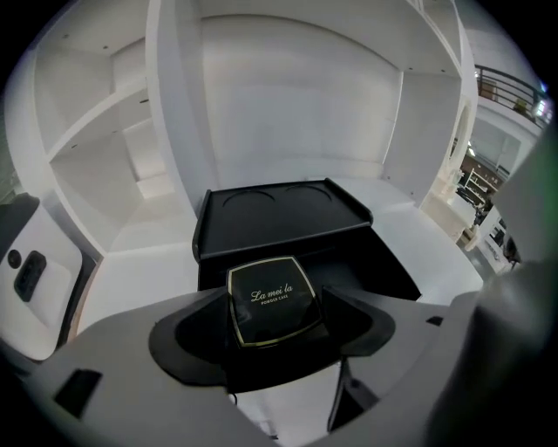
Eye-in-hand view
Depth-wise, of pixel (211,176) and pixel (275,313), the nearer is pixel (275,313).
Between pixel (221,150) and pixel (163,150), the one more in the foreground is pixel (163,150).
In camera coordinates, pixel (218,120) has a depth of 10.7 inches.
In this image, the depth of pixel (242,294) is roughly 3.9 inches.
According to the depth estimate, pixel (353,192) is 14.8 inches from the camera.
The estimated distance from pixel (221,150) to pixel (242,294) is 14.6 inches.
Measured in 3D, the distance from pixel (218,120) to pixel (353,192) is 17.4 inches.
